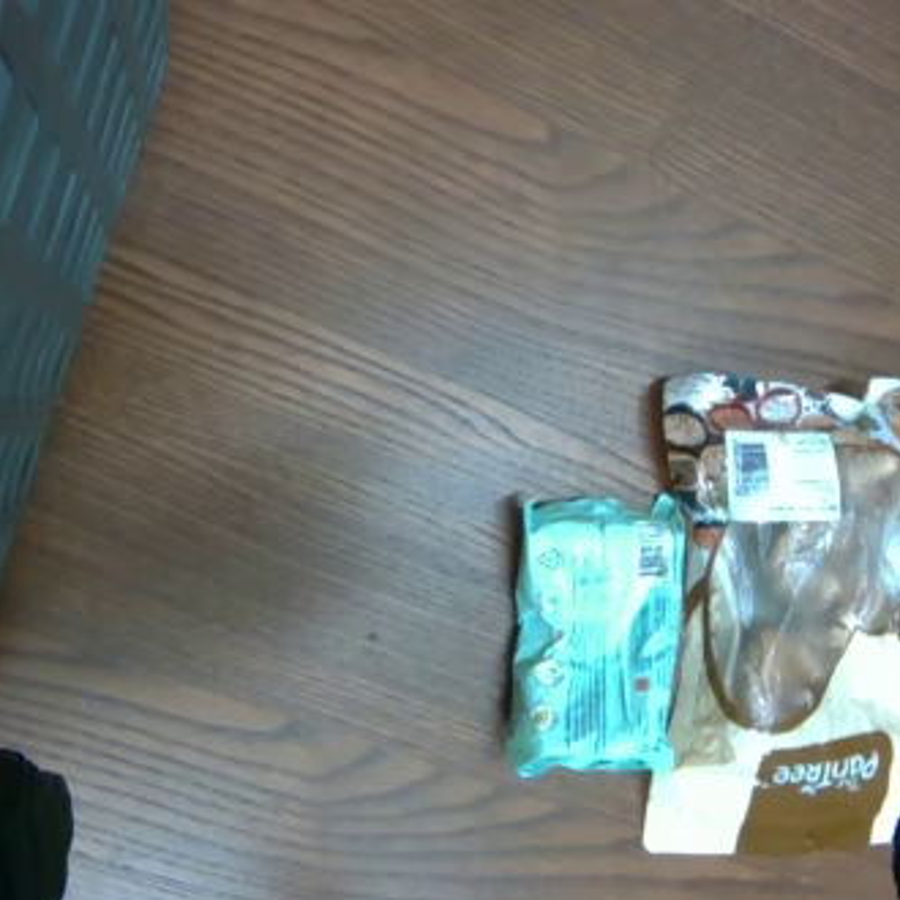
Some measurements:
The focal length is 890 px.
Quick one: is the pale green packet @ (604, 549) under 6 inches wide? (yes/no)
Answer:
yes
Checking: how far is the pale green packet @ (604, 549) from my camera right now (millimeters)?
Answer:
382 millimeters
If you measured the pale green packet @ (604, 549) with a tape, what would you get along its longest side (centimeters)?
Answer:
11.5 centimeters
